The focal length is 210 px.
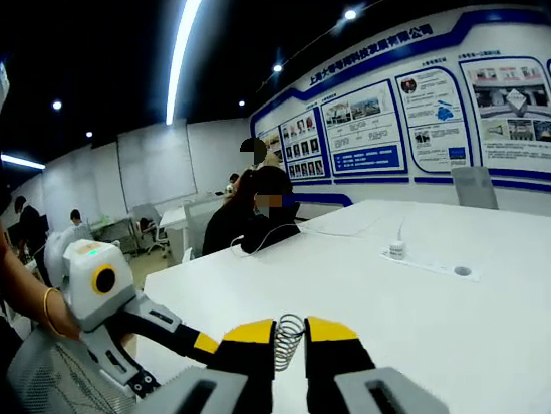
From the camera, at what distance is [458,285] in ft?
0.852

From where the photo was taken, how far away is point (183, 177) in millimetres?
4240

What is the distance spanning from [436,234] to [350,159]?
7.418 feet

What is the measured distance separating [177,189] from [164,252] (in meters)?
1.390

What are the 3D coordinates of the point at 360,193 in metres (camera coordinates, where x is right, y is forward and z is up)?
(1.113, 2.607, 0.187)

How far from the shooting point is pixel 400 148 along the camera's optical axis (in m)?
1.915

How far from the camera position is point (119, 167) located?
3.512m

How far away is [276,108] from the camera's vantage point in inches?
145.26

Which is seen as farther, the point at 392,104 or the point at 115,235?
the point at 115,235

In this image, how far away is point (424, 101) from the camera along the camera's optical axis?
4.918ft

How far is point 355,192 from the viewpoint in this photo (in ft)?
8.812

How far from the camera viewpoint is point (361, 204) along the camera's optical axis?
3.565ft

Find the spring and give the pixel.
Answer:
[288, 341]

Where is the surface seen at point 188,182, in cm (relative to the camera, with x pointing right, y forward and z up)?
(-190.1, 430.0, 54.8)

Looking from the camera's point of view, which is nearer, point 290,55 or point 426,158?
point 426,158

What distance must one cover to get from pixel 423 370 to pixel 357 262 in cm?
33.1

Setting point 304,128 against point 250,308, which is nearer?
point 250,308

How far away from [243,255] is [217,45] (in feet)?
9.920
